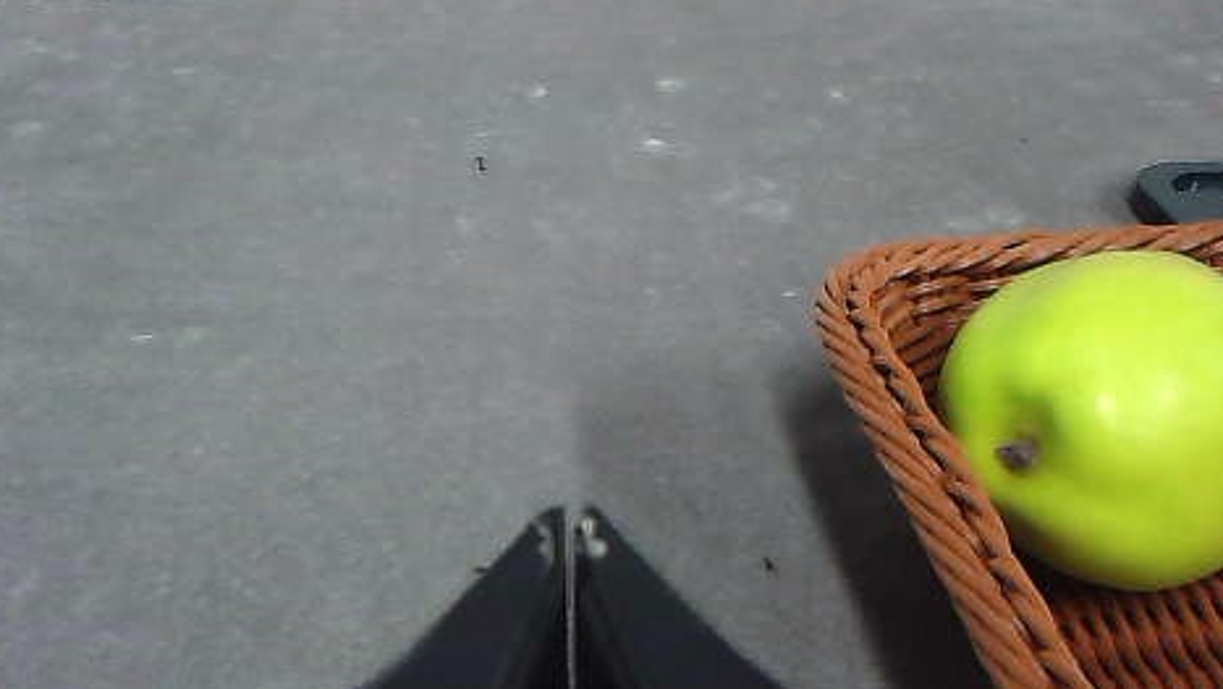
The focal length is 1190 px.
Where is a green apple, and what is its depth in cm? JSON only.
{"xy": [1122, 404], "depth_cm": 23.4}
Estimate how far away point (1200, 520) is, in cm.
23.7
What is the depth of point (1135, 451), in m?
0.233
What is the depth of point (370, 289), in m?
0.418
